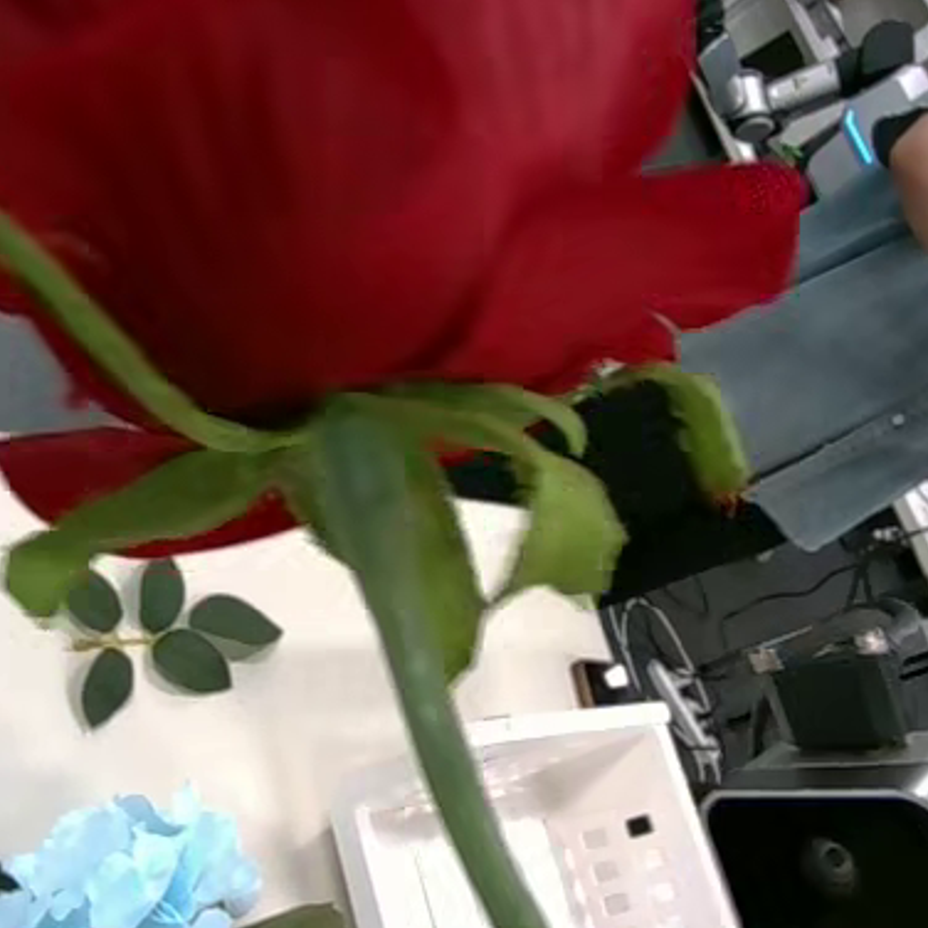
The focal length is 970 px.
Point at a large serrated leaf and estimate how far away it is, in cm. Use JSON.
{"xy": [109, 682], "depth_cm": 52.5}
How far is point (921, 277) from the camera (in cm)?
98.0
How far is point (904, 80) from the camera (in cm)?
177.6
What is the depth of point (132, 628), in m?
0.553
